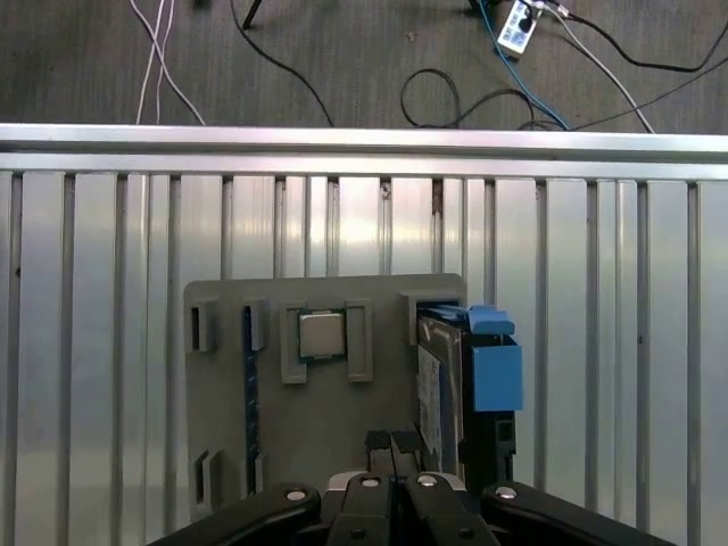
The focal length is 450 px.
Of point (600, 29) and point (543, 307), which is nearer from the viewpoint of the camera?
point (543, 307)

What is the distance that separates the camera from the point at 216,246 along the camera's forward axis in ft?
1.118

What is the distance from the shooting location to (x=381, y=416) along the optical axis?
1.080 feet

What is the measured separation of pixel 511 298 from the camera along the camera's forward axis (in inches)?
13.55

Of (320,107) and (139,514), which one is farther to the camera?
(320,107)

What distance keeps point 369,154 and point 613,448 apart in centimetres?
29.4

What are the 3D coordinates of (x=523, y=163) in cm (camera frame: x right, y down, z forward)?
(12.5, -8.8, 34.6)

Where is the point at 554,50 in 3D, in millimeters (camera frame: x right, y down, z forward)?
(521, -613, 1204)

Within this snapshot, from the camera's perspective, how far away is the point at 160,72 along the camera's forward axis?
1191 mm

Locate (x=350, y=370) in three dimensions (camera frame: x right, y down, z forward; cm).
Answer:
(-0.7, 6.6, 32.4)

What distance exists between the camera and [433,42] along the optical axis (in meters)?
1.197

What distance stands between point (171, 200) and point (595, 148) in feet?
1.077

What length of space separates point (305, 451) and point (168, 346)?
12.9cm

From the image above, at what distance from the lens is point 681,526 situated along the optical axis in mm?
342

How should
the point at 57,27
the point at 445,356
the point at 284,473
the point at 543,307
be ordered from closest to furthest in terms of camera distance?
the point at 445,356, the point at 284,473, the point at 543,307, the point at 57,27

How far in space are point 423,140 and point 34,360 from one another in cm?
33.8

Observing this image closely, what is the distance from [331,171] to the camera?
343 millimetres

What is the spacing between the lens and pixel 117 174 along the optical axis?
0.341 metres

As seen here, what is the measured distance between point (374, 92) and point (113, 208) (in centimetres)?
98.8

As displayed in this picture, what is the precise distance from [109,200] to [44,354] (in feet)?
0.413

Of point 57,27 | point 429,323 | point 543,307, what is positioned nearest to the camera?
point 429,323

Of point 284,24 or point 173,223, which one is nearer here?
point 173,223

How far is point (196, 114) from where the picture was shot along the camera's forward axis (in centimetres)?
118.9
